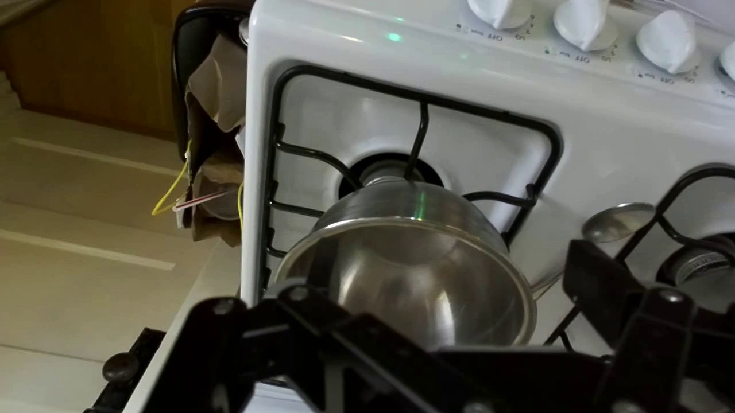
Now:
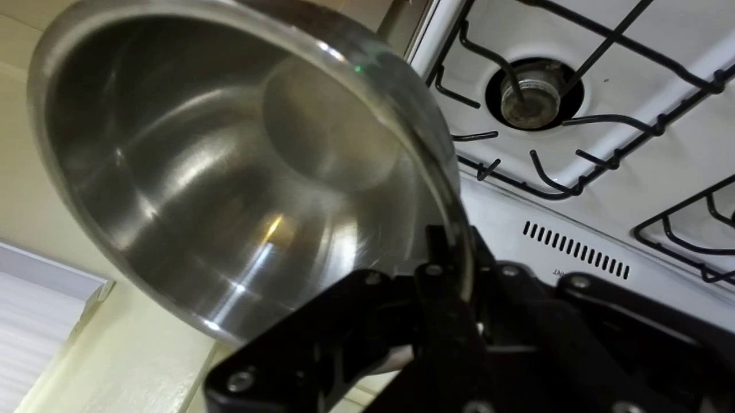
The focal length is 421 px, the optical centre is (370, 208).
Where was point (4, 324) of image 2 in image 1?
out of view
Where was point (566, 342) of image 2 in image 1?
on the gripper
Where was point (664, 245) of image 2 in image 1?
out of view
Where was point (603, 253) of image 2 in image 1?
out of view
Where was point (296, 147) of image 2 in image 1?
out of view
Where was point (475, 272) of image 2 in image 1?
on the gripper
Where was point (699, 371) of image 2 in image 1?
on the gripper
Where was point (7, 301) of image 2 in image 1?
out of view
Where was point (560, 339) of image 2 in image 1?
on the gripper
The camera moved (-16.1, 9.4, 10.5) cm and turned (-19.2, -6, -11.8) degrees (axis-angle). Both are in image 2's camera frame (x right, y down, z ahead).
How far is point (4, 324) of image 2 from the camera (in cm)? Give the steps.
Match in image 1: out of view, so can't triangulate
Estimated depth ~ 52.0 cm
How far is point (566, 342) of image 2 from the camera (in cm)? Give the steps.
Match in image 1: it moves with the camera, so can't triangulate
Estimated depth ~ 8.9 cm
